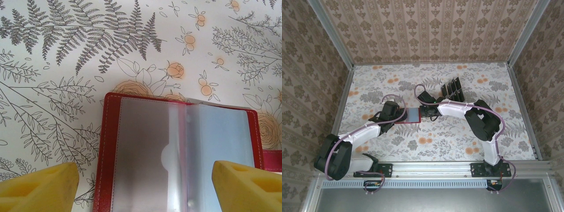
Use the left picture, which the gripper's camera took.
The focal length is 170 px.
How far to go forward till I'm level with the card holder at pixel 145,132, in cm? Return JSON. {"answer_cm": 5.8}
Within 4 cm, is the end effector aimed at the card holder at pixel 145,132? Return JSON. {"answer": true}
